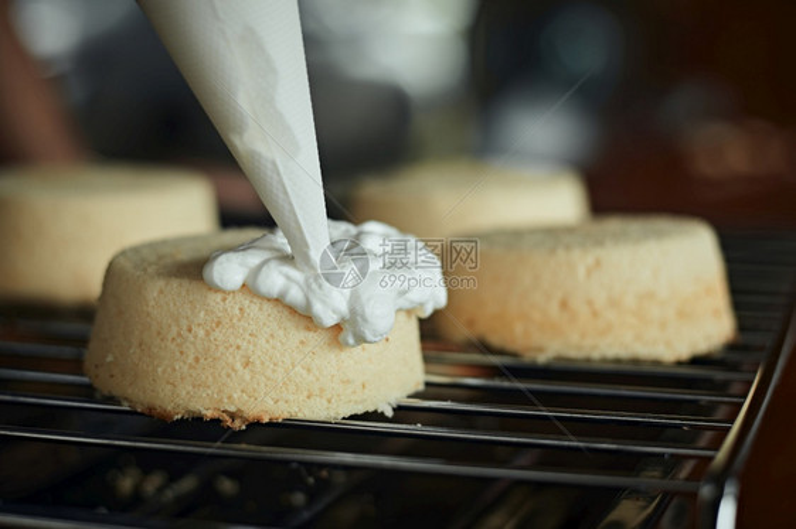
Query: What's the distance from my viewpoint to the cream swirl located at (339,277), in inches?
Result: Somewhere near 13.4 in.
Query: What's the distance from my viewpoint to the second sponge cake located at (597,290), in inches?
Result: Somewhere near 16.4 in.
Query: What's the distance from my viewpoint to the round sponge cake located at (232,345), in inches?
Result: Somewhere near 13.8 in.
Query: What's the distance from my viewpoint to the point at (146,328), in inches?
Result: Somewhere near 14.1 in.
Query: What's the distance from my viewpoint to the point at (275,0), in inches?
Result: Somewhere near 12.6 in.
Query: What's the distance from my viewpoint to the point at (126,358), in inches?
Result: Somewhere near 14.2 in.
